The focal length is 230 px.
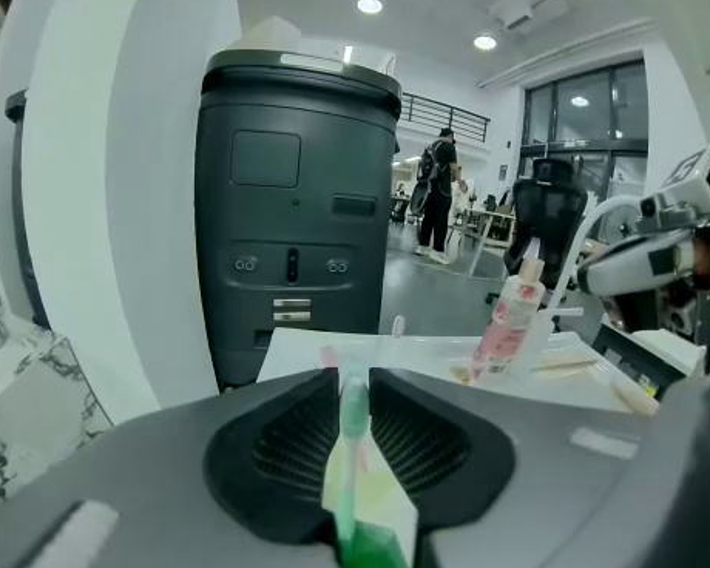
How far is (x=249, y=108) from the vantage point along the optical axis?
405 millimetres

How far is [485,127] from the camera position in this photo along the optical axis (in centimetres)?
523.4

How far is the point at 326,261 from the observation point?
0.59 meters

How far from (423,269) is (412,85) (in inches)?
206.82

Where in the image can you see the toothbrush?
[354, 442]

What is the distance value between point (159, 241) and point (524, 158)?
23.548 feet

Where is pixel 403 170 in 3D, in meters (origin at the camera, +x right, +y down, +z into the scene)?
(1.218, -2.815, 5.301)

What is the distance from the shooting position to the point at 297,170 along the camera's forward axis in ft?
1.59

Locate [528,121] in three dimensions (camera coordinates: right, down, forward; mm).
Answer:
(4564, -4133, 4329)

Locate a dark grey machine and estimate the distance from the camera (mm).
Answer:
(294, 223), 531 mm

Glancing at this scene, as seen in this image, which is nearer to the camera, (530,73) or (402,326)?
(402,326)

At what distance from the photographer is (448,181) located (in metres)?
2.44

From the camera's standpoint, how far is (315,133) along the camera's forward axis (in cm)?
46.2

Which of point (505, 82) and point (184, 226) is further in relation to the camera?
point (505, 82)

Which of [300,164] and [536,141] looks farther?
[536,141]

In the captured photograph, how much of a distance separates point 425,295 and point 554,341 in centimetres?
154.9

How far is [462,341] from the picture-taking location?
1.375ft

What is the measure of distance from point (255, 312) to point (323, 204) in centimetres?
33.3

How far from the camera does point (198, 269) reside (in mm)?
522
